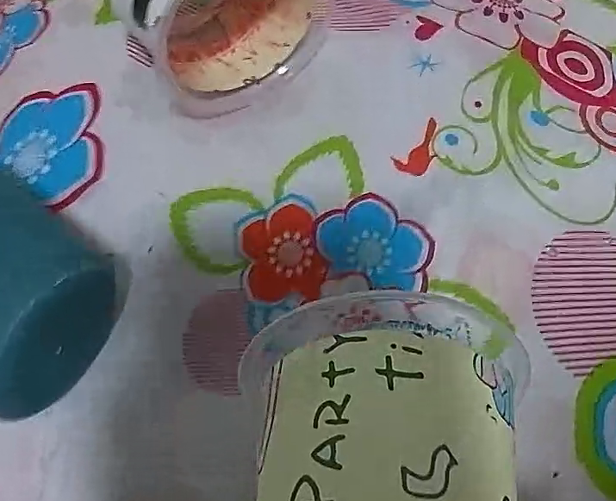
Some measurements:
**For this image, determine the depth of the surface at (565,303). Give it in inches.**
7 inches

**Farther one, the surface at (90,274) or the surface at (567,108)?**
The surface at (567,108)

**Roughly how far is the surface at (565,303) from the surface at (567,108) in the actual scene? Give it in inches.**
4 inches

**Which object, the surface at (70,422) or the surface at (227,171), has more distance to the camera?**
The surface at (227,171)

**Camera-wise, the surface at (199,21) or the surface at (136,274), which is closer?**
The surface at (136,274)

